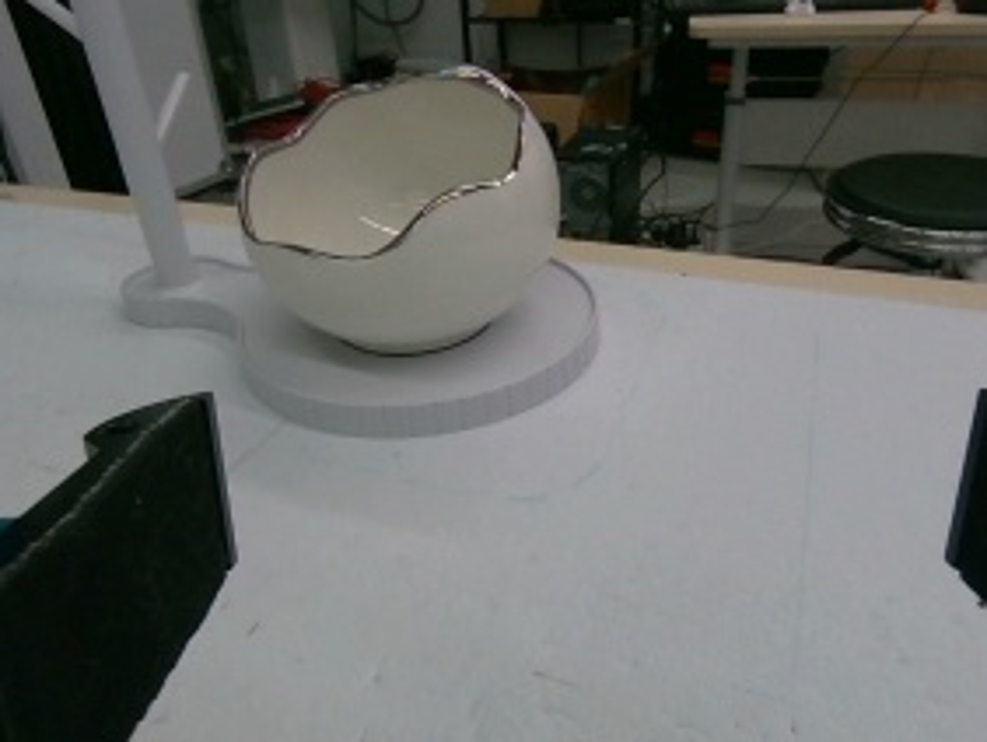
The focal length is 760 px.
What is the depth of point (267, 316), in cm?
36.0
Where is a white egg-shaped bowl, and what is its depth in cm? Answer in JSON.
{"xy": [400, 197], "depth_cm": 35.7}
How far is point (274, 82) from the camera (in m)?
2.894
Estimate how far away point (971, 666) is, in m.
0.199
